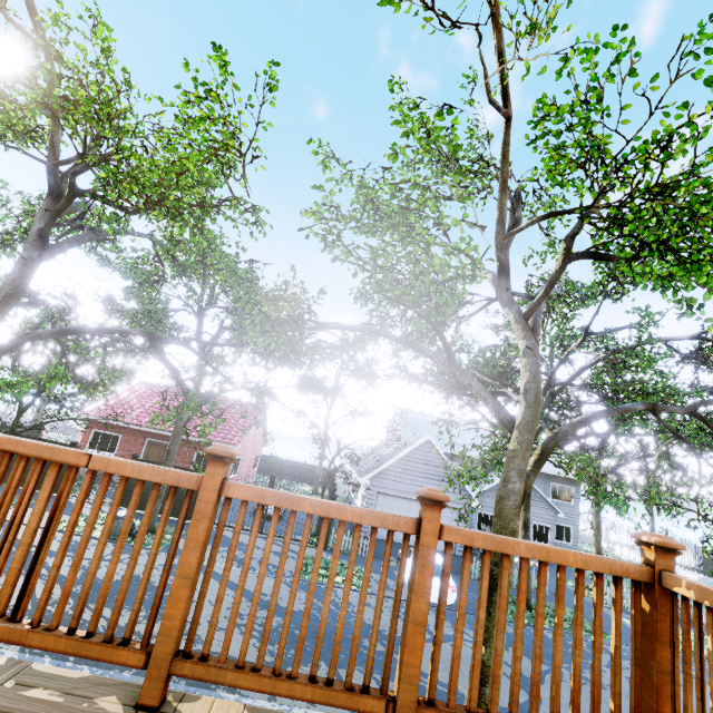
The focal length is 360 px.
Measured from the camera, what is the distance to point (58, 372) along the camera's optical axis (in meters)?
11.3

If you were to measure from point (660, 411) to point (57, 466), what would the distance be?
1008cm

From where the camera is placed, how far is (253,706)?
1.65m

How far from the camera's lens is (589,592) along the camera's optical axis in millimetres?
19797

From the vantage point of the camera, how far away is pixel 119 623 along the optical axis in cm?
884

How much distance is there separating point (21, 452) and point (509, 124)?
30.7 feet

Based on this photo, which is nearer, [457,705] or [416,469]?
[457,705]

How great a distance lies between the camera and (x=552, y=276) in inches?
290

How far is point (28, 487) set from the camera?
1.72 metres

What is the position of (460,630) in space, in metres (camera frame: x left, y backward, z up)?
(-0.49, -1.69, -1.29)

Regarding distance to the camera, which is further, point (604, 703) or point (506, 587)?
point (604, 703)

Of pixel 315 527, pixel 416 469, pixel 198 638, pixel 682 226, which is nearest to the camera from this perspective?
pixel 682 226

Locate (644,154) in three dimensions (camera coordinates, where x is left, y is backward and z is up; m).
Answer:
(-4.83, -5.98, 3.39)

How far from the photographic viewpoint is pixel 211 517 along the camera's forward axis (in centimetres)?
171

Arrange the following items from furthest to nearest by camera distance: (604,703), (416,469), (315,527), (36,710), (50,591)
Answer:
(416,469) → (315,527) → (604,703) → (50,591) → (36,710)

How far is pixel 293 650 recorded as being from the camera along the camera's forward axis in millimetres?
9219

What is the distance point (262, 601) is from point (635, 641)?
12548 mm

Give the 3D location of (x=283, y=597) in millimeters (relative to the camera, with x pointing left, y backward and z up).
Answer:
(2469, -12062, -8161)

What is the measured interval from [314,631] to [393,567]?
8.03 metres

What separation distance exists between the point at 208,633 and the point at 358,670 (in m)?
9.88

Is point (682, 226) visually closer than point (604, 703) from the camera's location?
Yes

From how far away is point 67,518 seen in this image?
49.5ft

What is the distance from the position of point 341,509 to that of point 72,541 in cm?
1646
